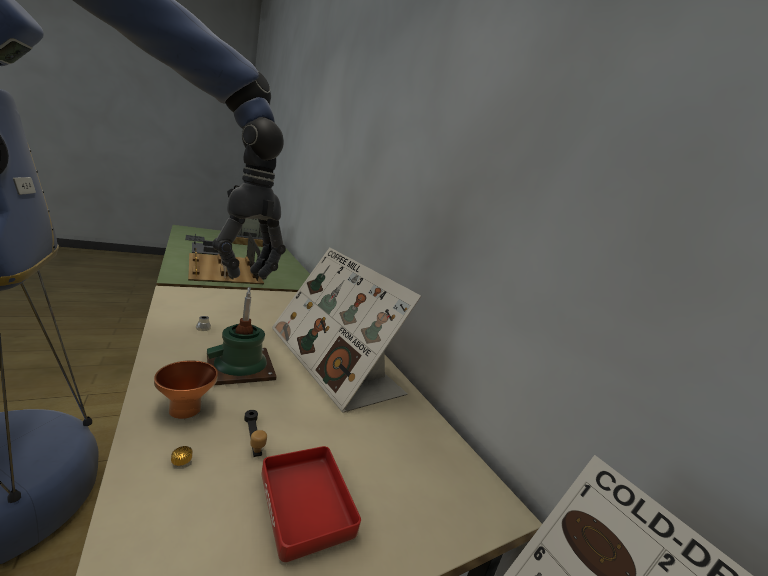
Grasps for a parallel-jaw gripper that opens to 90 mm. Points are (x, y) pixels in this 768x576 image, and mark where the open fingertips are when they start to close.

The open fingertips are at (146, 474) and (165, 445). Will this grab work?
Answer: No

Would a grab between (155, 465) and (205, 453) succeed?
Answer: Yes

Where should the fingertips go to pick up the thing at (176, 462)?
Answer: [[162, 463], [199, 457]]

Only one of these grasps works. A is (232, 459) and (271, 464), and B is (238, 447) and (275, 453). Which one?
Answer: B

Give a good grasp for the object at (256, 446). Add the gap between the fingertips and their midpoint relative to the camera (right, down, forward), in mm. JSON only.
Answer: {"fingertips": [[243, 449], [271, 449]], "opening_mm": 45, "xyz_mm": [-214, 272, 576]}

